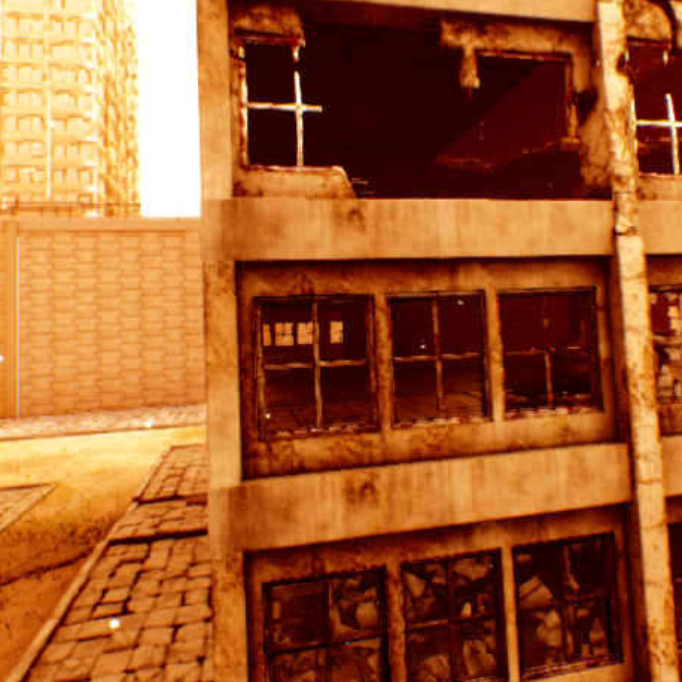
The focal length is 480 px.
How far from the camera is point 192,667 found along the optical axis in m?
12.2

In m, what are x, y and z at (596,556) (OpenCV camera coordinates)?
(4.93, 4.09, 9.64)

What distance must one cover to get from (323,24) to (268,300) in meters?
3.85

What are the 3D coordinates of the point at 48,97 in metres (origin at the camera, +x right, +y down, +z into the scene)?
(-33.99, -28.42, 52.80)

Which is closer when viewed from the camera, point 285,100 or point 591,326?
point 591,326

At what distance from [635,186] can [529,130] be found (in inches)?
515

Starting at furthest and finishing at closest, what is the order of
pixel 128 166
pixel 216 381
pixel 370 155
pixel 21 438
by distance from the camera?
pixel 128 166, pixel 21 438, pixel 370 155, pixel 216 381

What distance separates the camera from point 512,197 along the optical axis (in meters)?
15.5

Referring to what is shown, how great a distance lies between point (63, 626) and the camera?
46.5 feet

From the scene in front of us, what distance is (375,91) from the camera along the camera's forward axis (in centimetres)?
785

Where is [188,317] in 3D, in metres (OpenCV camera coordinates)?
(-15.39, -2.56, 48.01)

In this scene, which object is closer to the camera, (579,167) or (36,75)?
(579,167)

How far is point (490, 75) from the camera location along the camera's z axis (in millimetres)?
7456

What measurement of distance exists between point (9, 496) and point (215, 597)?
28054mm

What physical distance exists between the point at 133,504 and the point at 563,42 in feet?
81.6

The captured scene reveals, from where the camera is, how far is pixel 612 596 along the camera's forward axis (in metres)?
6.17

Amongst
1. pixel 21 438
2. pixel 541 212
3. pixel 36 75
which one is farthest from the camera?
pixel 36 75

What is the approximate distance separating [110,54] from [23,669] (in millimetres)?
71213

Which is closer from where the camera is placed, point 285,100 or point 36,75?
point 285,100

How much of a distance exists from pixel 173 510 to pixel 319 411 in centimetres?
1982

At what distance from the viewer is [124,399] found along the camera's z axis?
47138mm

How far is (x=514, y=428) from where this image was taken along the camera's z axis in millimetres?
5807

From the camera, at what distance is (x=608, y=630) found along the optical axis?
6202 mm
